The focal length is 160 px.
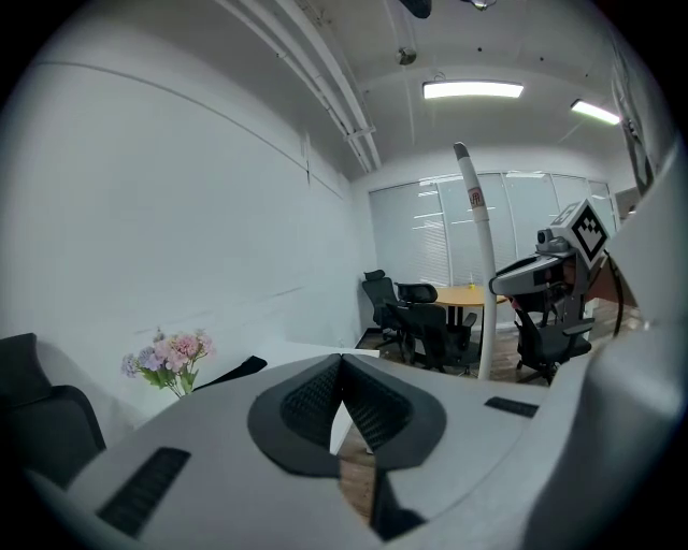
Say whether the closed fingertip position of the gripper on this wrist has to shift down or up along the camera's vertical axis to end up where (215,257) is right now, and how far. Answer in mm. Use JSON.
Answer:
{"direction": "up", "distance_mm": 135}

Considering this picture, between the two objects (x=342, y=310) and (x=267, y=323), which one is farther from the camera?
(x=342, y=310)

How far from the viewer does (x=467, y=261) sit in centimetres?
204.9

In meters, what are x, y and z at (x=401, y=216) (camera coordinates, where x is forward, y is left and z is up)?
(2.357, -0.928, 0.923)

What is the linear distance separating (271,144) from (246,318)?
1.176 meters

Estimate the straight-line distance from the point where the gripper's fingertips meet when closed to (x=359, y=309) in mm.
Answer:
2402

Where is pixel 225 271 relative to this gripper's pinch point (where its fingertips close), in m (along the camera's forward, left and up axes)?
(0.543, 0.544, 0.074)

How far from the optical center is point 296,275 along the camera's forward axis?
113.9 cm

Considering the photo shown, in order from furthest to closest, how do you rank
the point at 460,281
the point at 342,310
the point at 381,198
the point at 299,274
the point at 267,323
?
the point at 381,198 > the point at 460,281 > the point at 342,310 > the point at 299,274 > the point at 267,323

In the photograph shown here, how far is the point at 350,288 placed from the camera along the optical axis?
215.7 centimetres

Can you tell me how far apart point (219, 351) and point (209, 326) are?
0.421ft

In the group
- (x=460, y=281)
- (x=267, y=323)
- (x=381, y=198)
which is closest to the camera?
(x=267, y=323)

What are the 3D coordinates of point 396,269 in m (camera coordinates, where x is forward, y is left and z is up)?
(2.463, -0.849, 0.102)

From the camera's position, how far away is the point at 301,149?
129.6 centimetres

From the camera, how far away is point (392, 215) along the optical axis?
2403 millimetres

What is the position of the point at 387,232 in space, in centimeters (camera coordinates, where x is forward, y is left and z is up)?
(245.9, -72.0, 68.1)

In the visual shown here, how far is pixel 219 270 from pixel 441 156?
3.159m

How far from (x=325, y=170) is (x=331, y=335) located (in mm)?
1876

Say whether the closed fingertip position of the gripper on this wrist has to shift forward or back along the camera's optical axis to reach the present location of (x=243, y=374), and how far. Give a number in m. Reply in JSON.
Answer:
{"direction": "forward", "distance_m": 0.484}

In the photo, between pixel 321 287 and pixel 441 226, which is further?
pixel 441 226

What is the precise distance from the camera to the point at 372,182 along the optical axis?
2444 mm

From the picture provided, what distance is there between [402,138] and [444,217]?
1.569 m

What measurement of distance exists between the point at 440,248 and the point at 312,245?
1914 millimetres

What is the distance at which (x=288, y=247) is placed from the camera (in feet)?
3.560

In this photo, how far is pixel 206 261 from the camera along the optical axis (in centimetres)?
57.3

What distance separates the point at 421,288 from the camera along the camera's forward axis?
1.018 meters

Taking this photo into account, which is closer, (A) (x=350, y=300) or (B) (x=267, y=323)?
(B) (x=267, y=323)
